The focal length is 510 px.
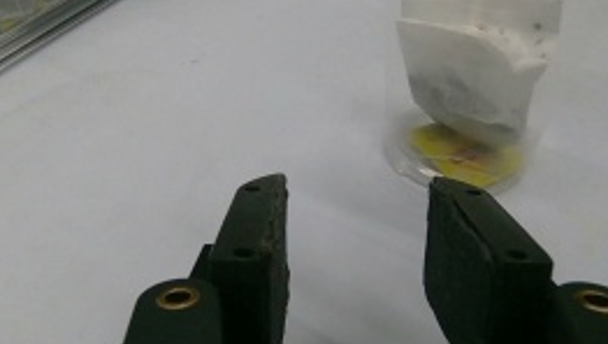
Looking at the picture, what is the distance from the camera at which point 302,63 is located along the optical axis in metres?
0.216

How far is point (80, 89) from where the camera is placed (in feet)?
0.685

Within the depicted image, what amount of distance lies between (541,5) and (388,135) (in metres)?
0.072

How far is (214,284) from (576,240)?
0.397 ft

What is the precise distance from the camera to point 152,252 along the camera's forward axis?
15.1cm

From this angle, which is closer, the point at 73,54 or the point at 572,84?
the point at 572,84

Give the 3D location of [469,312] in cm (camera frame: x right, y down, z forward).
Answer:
(2.6, 2.2, 7.8)

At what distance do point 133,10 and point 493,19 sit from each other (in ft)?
0.607

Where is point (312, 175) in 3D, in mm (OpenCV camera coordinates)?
(3, 1, 171)

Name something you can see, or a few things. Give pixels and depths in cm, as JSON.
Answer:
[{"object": "teabag", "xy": [472, 68], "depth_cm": 13.2}]

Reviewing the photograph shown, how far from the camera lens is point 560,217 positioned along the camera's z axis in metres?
0.155

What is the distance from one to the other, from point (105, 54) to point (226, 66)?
55 millimetres

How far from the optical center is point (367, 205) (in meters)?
0.160

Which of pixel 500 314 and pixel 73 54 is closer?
pixel 500 314

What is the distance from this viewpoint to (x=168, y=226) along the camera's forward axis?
157mm

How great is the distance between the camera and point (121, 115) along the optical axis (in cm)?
19.7

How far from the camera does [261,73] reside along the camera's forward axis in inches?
8.36

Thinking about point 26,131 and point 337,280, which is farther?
point 26,131
